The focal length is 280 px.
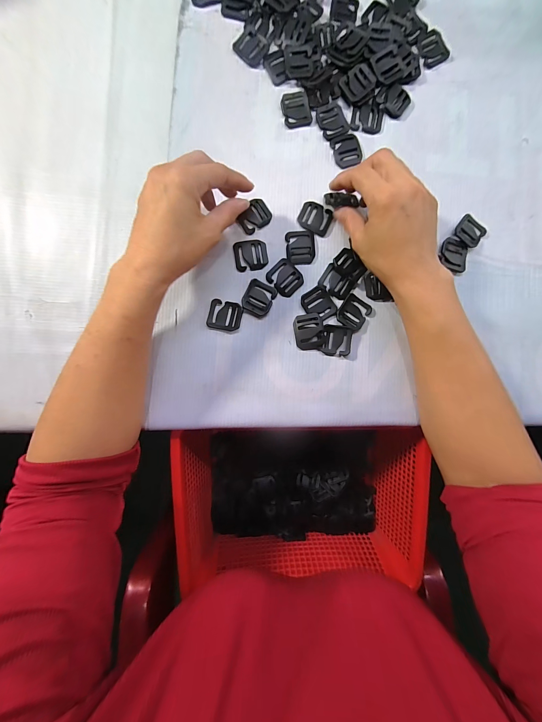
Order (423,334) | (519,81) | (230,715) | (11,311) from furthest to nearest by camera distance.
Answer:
(519,81) → (11,311) → (423,334) → (230,715)

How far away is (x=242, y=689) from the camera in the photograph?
0.526ft

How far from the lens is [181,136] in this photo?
0.995 feet

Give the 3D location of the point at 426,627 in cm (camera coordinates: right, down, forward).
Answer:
(10.7, 18.3, 19.2)

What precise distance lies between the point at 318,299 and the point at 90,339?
21.4cm

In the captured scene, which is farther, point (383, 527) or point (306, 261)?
point (383, 527)

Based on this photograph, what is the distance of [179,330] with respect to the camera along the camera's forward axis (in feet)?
0.955

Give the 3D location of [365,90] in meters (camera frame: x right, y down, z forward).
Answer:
(0.103, -0.295, 0.304)

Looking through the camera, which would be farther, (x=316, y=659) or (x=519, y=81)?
(x=519, y=81)

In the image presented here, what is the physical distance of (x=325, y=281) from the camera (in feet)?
0.982

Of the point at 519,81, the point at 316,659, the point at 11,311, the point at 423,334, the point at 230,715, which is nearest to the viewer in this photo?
the point at 230,715

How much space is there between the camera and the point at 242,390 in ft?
0.956

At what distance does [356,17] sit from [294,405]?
1.454 feet

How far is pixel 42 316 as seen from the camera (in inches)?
11.24

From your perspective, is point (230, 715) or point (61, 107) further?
point (61, 107)

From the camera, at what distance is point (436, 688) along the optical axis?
161 mm

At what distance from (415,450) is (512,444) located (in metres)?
0.114

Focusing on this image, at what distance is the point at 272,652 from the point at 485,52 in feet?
2.008

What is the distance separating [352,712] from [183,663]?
100 mm

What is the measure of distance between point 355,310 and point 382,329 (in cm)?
3.6

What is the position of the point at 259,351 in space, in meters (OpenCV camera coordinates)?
(-0.012, -0.010, 0.295)

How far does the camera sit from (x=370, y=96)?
307 millimetres

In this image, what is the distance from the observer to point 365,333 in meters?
0.301
